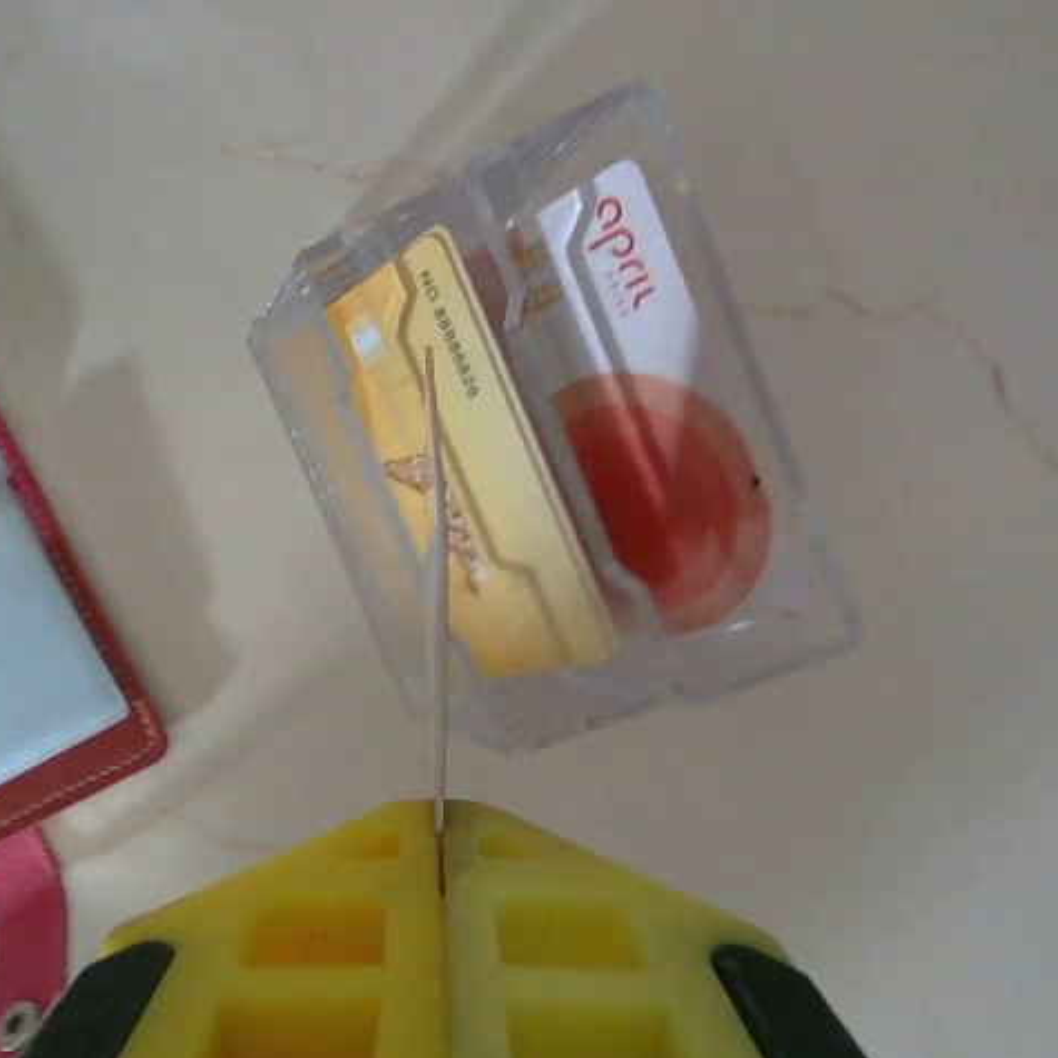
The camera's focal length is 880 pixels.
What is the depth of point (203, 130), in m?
0.199
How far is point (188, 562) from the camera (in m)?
0.208
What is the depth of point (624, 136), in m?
0.147
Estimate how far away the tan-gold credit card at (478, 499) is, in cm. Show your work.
Actual size ≈ 8.5 cm
Endpoints: (380, 268), (549, 666)
Apparent size = √((549 - 380)² + (666 - 268)²) = 432 px
Depth = focal length · actual size / apparent size = 880 · 8.5 / 432 = 17.3 cm
